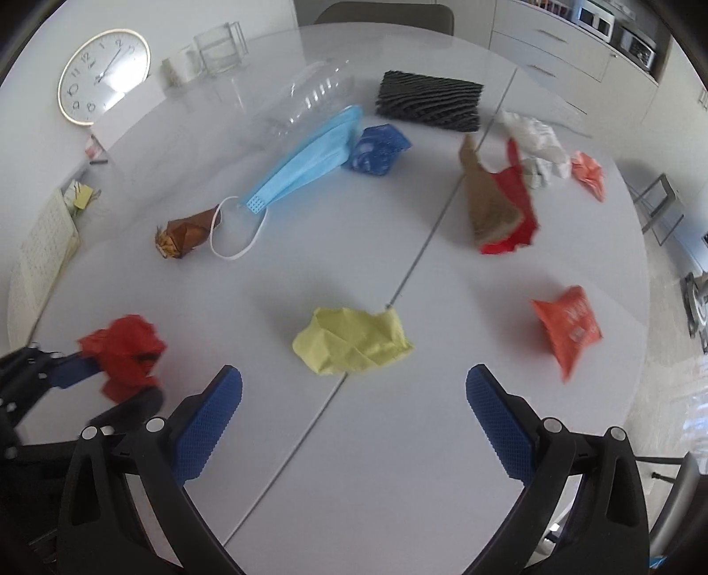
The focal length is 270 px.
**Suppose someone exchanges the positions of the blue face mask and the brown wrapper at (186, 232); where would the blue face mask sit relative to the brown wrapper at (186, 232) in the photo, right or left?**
Left.

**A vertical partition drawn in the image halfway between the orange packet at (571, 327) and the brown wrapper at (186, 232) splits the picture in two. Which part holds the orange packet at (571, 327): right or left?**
Right.

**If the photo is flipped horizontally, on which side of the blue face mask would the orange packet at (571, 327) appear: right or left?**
Left.

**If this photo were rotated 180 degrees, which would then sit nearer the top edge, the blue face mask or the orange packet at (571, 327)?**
The orange packet.

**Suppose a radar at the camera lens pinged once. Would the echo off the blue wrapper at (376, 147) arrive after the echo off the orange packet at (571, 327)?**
Yes.

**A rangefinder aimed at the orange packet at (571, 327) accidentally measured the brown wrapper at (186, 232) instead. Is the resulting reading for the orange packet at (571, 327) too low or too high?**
Too high.

